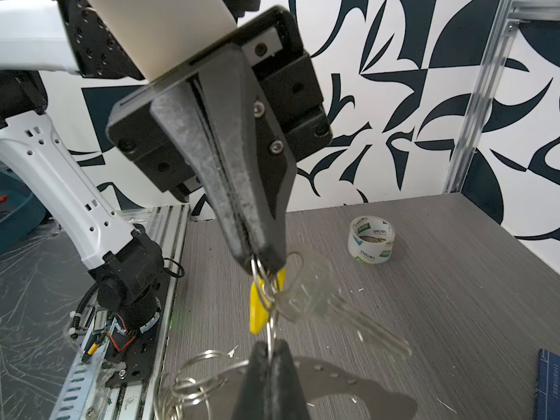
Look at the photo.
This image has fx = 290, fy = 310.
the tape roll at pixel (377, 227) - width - 8cm.
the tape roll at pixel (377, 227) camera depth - 62cm.
